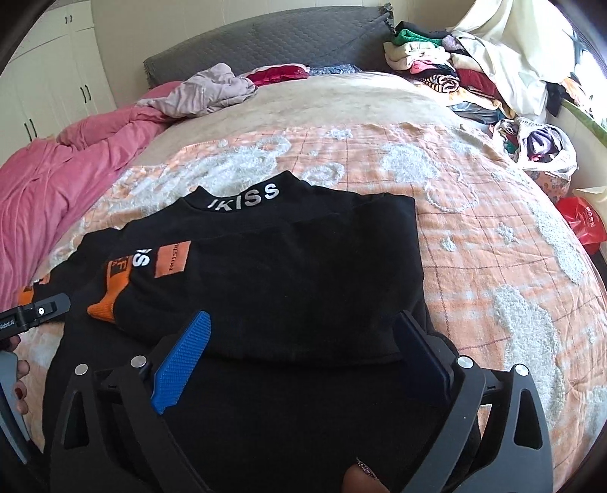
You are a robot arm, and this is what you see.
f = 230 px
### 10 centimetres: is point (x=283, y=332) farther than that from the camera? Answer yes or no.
yes

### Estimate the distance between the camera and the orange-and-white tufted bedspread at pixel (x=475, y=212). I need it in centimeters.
23 centimetres

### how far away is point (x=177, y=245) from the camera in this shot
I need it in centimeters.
24 centimetres

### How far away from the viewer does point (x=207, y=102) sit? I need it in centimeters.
83 centimetres

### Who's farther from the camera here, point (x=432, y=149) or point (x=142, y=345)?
point (x=432, y=149)

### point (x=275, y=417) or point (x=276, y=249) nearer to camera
point (x=275, y=417)

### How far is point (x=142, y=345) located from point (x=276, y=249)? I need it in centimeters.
16 centimetres

